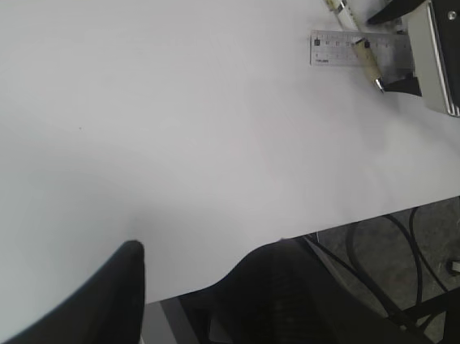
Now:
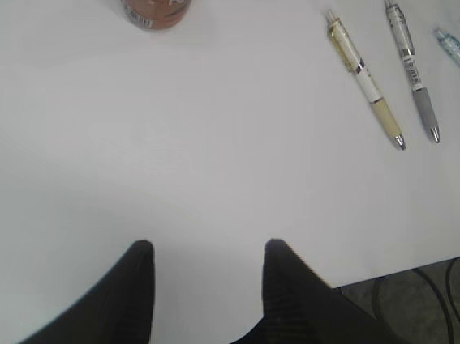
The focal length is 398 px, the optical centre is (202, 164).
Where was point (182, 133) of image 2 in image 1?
[153, 75]
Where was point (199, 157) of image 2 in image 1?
[171, 101]
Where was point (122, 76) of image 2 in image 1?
[85, 11]
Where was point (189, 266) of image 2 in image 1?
[163, 215]
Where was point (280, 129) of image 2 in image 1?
[257, 71]
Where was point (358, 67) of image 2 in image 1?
[340, 5]
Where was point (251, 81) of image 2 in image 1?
[226, 19]
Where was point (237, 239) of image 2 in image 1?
[212, 187]
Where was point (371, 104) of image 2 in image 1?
[351, 44]
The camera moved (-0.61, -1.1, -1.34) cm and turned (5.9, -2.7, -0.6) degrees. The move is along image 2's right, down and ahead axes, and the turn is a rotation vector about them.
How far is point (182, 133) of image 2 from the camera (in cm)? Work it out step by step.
Match in image 1: (153, 75)
Lens distortion: small
Without the rotation = (153, 75) rotated by (-5.9, 2.7, 0.6) degrees = (173, 117)
Shift in y = 117 − 133 = -16 px
Pixels from centre = 117 − 164 = -47 px
Depth = (focal length × move down − pixels from centre × move ahead) / shift = (398 × (-1.1) − (-47) × (-1.34)) / (-16) = (-437.8 − 62.98) / (-16) = -500.78 / (-16) = 31.3 cm
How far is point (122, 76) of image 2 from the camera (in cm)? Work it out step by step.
Match in image 1: (85, 11)
Lens distortion: small
Without the rotation = (85, 11) rotated by (-5.9, 2.7, 0.6) degrees = (110, 57)
Shift in y = 57 − 76 = -19 px
Pixels from centre = 57 − 164 = -107 px
Depth = (focal length × move down − pixels from centre × move ahead) / shift = (398 × (-1.1) − (-107) × (-1.34)) / (-19) = (-437.8 − 143.38) / (-19) = -581.18 / (-19) = 30.6 cm
